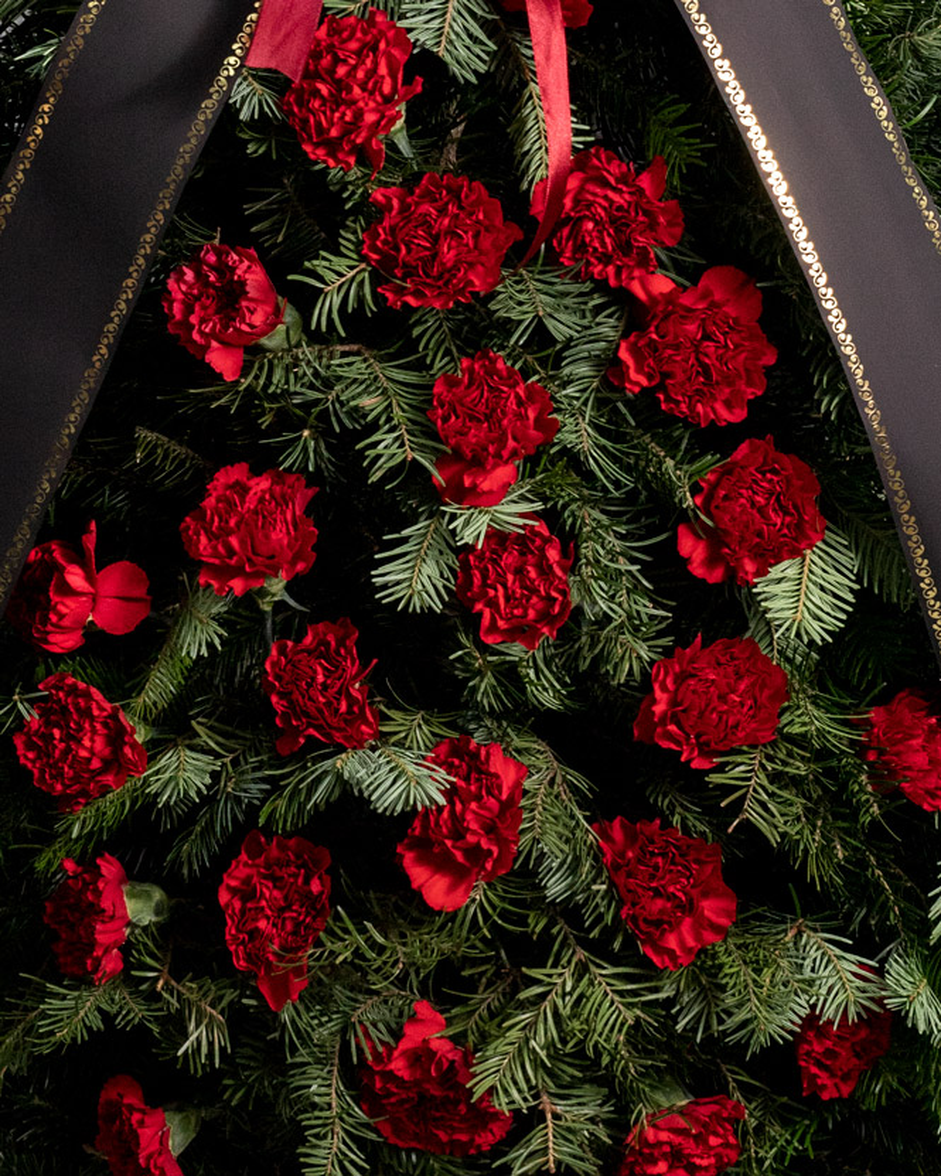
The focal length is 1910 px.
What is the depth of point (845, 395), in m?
0.83
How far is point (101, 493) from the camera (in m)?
0.87
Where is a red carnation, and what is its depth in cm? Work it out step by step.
Location: (276, 912)
Edge pixels: (272, 1008), (279, 837)
Apparent span = sqrt((279 - 272)**2 + (1008 - 837)**2) = 171 px
Physical span ~ 7.2 cm
Depth = focal length * physical span / apparent span = 1910 * 7.2 / 171 = 80.4 cm
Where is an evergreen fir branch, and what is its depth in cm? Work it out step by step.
Location: (180, 653)
Edge pixels: (136, 721), (215, 595)
Apparent span = sqrt((215 - 136)**2 + (721 - 595)**2) = 149 px
Physical span ~ 6.4 cm
Depth = focal length * physical span / apparent span = 1910 * 6.4 / 149 = 82.0 cm
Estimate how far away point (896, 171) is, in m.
0.84
